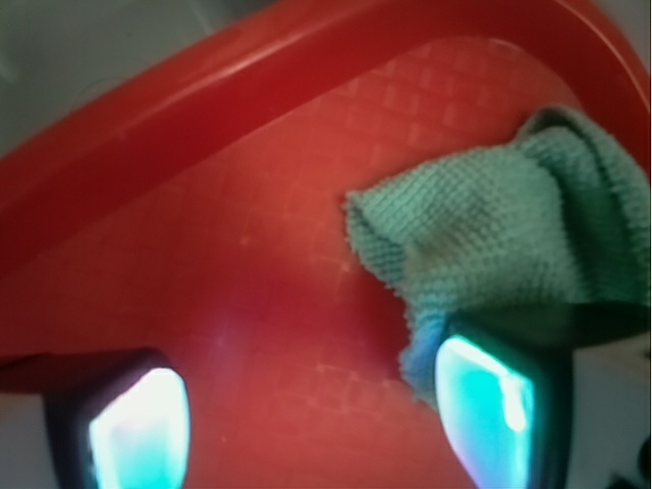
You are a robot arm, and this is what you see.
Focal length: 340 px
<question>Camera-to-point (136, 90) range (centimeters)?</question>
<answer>Approx. 6.7 cm</answer>
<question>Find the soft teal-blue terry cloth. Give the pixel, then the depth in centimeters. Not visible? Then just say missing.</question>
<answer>(490, 245), 6.4 cm</answer>
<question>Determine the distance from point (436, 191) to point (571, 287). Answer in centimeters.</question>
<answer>Approx. 3.6 cm</answer>
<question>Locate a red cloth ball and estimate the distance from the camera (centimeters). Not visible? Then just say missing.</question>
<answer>missing</answer>
